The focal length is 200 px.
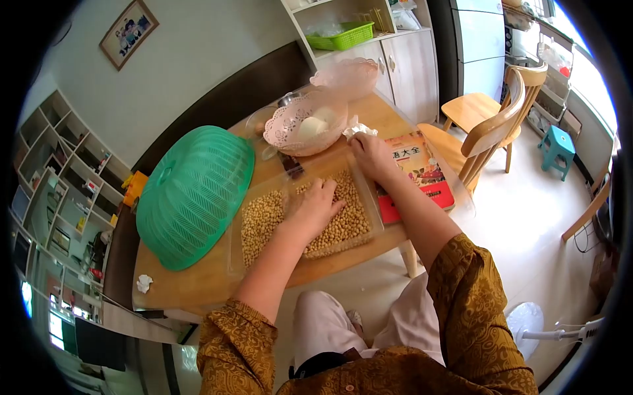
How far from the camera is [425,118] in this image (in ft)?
4.55

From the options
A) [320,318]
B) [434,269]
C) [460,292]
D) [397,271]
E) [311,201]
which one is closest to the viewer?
[460,292]

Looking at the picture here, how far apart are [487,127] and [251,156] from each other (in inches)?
25.16

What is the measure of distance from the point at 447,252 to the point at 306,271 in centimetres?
25.0

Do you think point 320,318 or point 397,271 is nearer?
point 320,318

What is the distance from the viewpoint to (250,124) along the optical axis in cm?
67.9

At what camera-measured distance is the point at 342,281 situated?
3.726ft

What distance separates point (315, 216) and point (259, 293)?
0.15 metres

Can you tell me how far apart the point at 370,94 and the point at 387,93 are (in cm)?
71.1

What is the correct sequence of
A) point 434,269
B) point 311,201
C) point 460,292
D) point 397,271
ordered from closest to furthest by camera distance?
point 460,292, point 434,269, point 311,201, point 397,271

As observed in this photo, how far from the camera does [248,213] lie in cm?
46.7

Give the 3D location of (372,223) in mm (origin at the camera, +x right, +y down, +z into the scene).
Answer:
(103, 44, 363)

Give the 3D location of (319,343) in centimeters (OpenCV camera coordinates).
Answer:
(0.7, 40.5, 46.7)

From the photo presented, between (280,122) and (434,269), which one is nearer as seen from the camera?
(434,269)

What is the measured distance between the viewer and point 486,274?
0.640 ft

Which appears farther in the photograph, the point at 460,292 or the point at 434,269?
the point at 434,269

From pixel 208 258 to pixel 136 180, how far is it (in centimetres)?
143.9

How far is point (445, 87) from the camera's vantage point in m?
1.09

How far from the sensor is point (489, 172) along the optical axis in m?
0.90

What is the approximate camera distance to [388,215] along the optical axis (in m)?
0.36

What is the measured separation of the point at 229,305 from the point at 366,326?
2.685 ft

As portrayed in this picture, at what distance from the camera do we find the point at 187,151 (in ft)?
1.73

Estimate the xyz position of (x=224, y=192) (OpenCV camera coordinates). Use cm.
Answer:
(-25.3, -2.0, 51.1)
